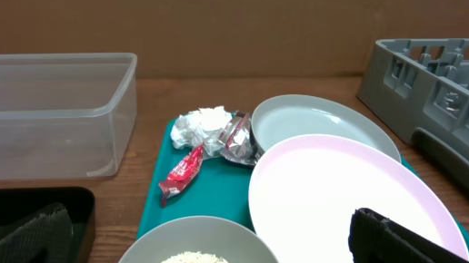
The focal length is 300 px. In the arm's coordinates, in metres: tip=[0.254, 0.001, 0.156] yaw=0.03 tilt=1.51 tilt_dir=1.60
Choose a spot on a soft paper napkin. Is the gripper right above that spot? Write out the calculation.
Soft paper napkin: pixel (202, 123)
Where the gripper would land: below the picture
Error right in the picture ≈ -0.009 m
Error up in the picture ≈ 0.255 m
Picture right, in the arm's axes = (cos(yaw), sin(yaw)) = (cos(0.03), sin(0.03)) = (1.000, 0.030)
Picture up, in the arm's axes = (-sin(yaw), cos(yaw)) = (-0.030, 1.000)
Move = error right × picture right + error up × picture up = -0.009 × (1.000, 0.030) + 0.255 × (-0.030, 1.000) = (-0.017, 0.255) m
Goal = tip + move = (0.254, 0.001) + (-0.017, 0.255) = (0.237, 0.256) m
Length of the move = √((-0.017)² + 0.255²) = 0.256 m
Lined up (within 0.02 m)? 0.256 ≥ 0.02, so no
